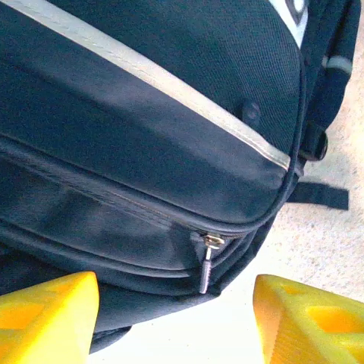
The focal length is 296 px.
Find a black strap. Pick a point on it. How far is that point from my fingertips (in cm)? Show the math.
Where the fingertips would meet: at (175, 290), depth ~ 9.3 cm
Black strap: at (319, 195), depth ~ 32.7 cm
Forward = object depth - fingertip depth = 32.7 - 9.3 = 23.4 cm
Right of the fingertips ~ 16.4 cm
Down from the fingertips ~ -1.8 cm
Total distance = sqrt(forward**2 + right**2 + down**2) = sqrt(23.4**2 + 16.4**2 + (-1.8)**2) = 28.6 cm
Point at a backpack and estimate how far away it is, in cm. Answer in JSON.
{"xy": [118, 129], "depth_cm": 13.3}
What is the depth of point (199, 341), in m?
0.247
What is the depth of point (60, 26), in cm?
12.1
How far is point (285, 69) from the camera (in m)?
0.197
